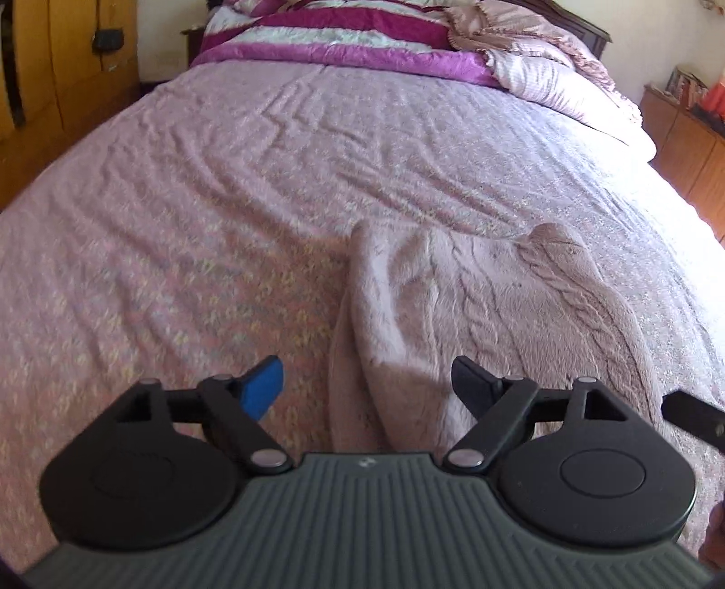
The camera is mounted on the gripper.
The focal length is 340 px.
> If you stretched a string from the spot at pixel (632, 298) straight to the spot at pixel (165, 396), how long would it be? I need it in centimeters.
Between the spot at pixel (632, 298) and the spot at pixel (165, 396), the distance is 41.8 cm.
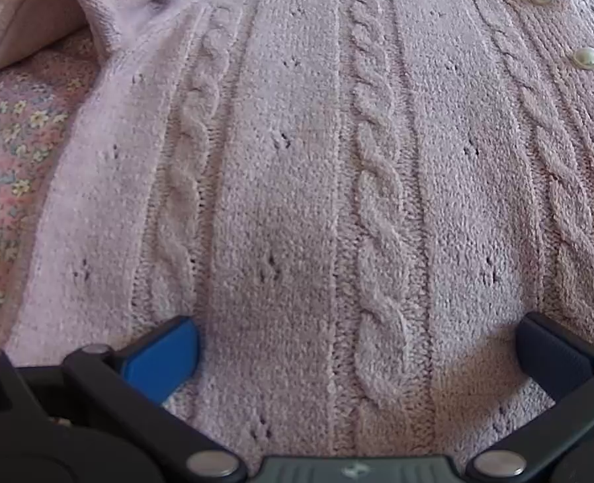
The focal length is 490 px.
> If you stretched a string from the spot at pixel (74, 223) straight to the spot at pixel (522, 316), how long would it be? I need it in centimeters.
Between the spot at pixel (74, 223) and the spot at pixel (522, 316), the distance is 15.3 cm.
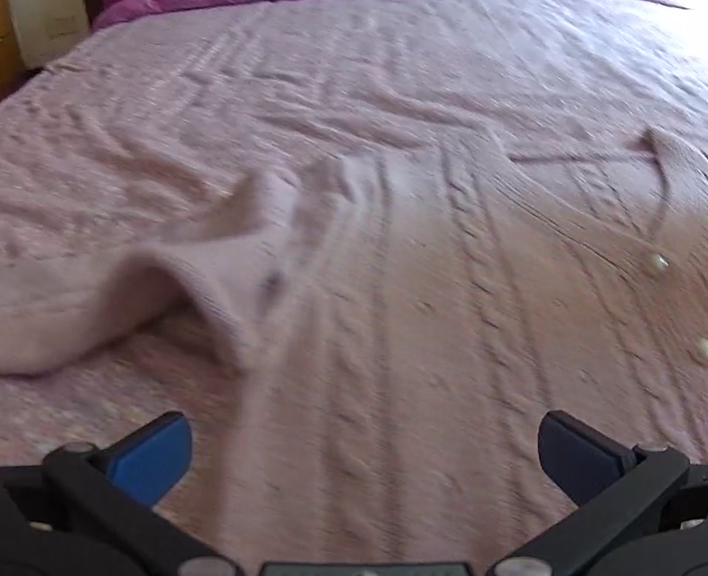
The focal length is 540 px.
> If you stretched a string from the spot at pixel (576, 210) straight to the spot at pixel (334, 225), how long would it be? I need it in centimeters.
Between the spot at pixel (576, 210) and the spot at pixel (334, 225), the distance is 15.9 cm.
